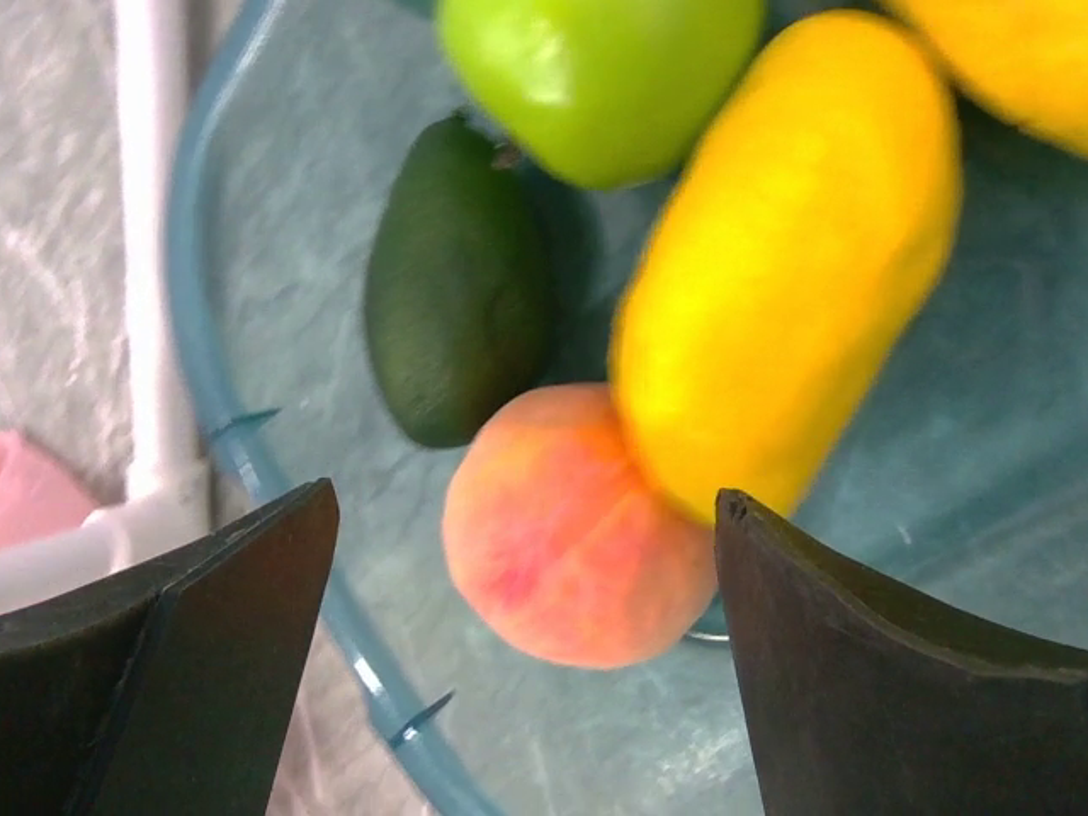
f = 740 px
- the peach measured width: 5.8cm
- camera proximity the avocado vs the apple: The apple
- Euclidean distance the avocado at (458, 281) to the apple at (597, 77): 6.8cm
